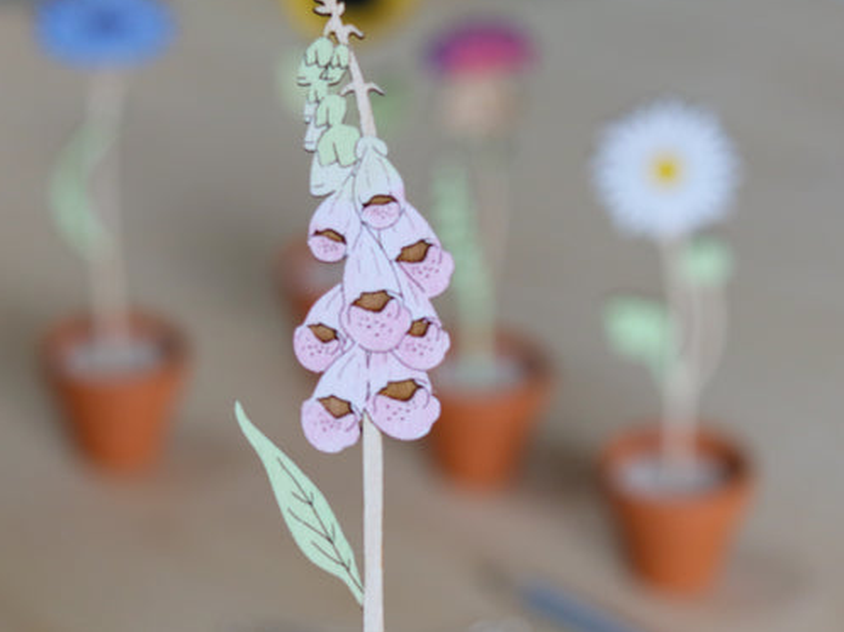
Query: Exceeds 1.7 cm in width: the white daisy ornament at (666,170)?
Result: Yes.
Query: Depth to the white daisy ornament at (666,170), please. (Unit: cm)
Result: About 70.0 cm.
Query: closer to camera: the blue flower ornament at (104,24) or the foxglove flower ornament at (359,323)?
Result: The foxglove flower ornament is the nearer one.
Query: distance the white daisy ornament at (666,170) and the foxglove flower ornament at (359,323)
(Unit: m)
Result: About 0.265 m.
